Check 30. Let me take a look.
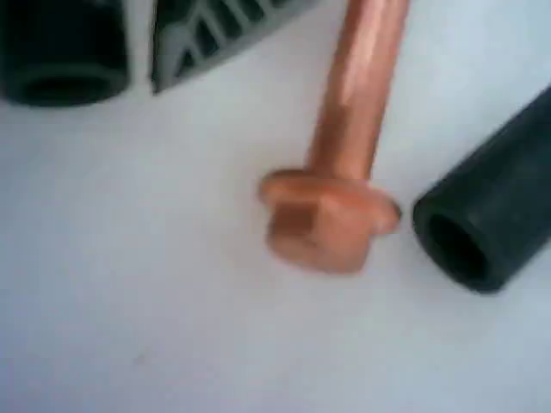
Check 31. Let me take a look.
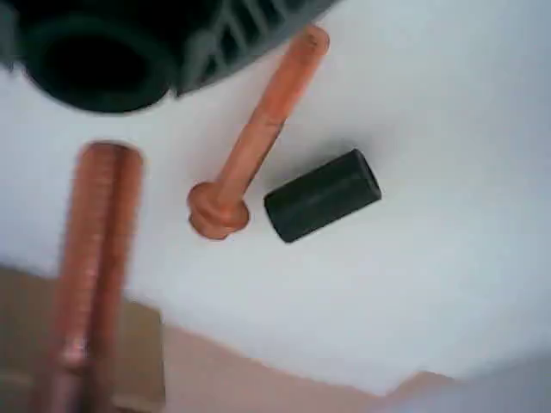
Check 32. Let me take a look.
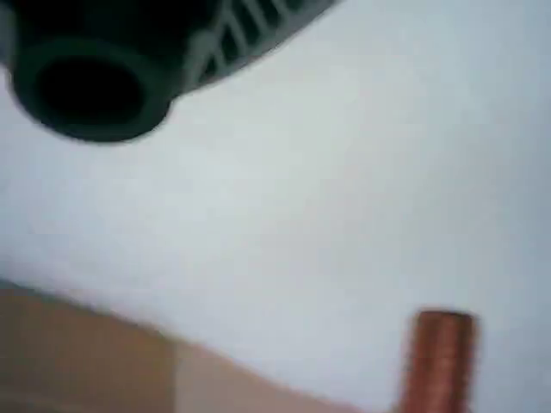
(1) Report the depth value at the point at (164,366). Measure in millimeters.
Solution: 223 millimeters, roughly.
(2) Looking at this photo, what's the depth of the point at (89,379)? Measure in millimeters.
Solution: It's roughly 222 millimeters from the lens.
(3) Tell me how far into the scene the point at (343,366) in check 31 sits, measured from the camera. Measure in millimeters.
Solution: 203 millimeters, roughly.
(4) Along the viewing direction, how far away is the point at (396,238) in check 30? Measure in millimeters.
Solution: Its depth is about 153 millimeters.
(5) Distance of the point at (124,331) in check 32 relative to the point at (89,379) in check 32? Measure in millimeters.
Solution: Approximately 31 millimeters.
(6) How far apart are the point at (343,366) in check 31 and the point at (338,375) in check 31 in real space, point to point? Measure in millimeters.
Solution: It comes to 5 millimeters.
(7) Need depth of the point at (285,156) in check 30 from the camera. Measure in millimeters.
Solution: The point at (285,156) in check 30 sits about 151 millimeters away.
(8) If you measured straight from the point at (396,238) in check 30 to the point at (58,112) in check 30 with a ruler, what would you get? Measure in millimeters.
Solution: It's about 142 millimeters.
